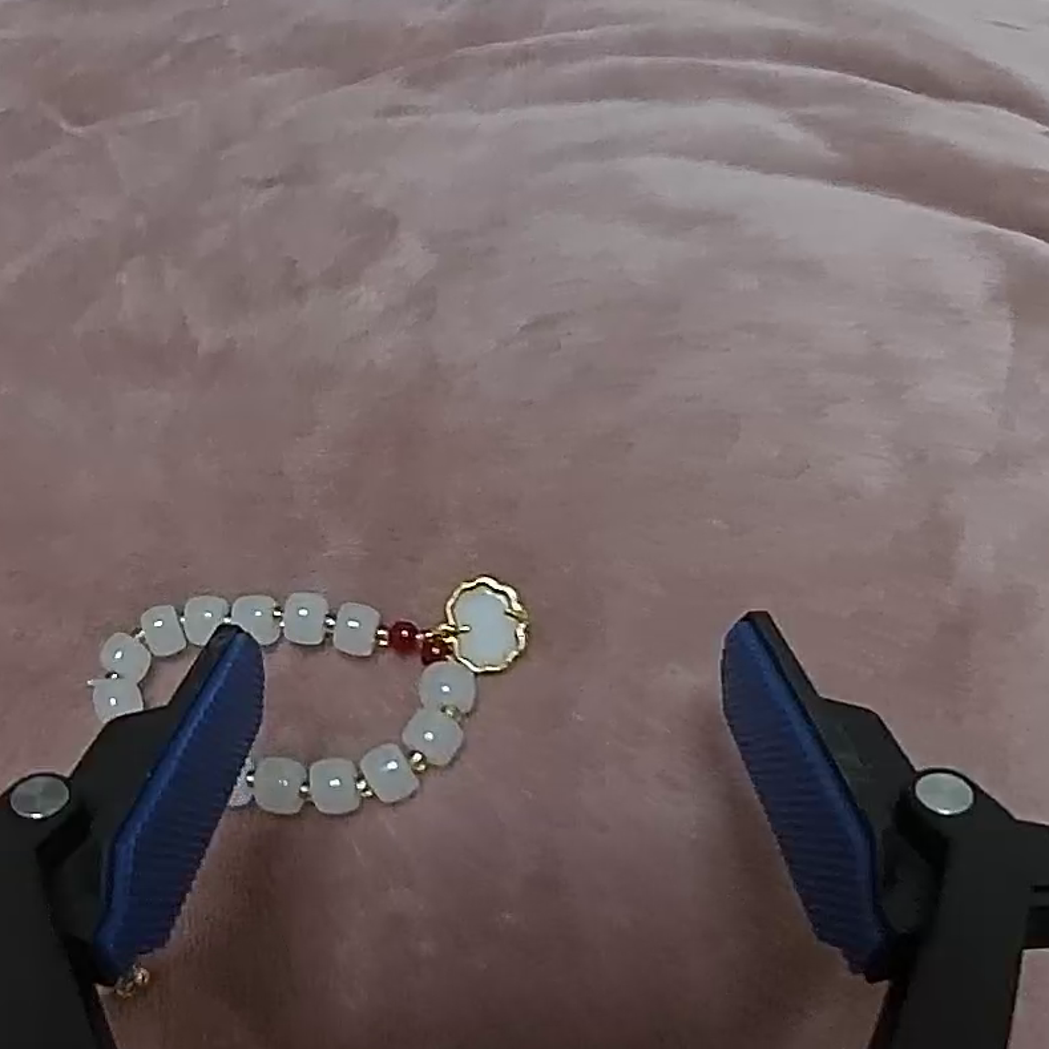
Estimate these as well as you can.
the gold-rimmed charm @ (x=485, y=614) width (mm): 15
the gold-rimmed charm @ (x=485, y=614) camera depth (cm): 15.5
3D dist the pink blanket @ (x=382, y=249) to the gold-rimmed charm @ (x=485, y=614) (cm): 11.9
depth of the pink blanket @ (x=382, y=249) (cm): 23.1
